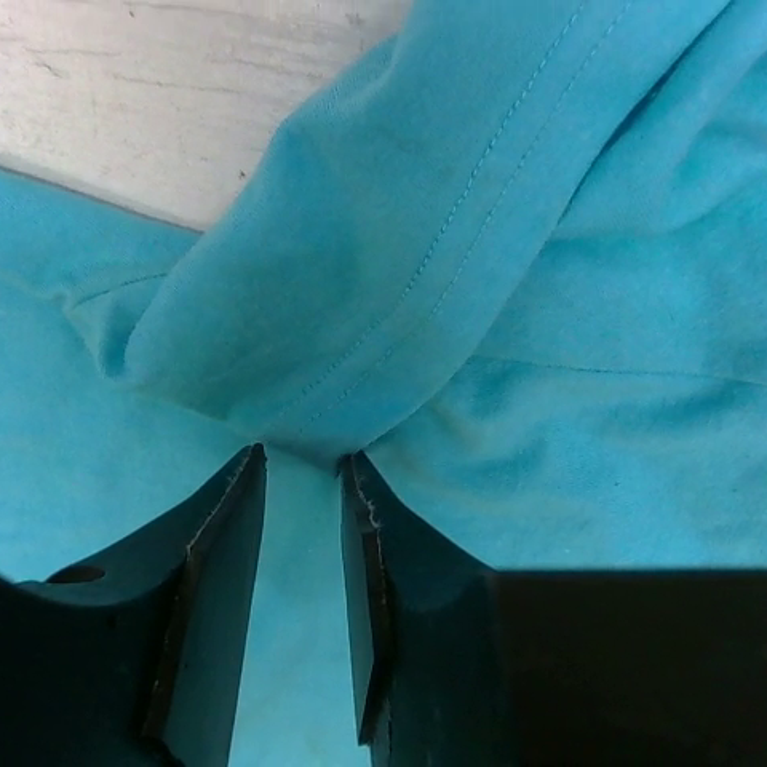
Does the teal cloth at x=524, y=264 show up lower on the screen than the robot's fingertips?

No.

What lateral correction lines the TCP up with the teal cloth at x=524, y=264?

Right: 4.7 cm.

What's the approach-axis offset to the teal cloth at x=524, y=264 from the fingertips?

About 2.2 cm.

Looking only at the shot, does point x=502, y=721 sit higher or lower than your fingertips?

Lower.

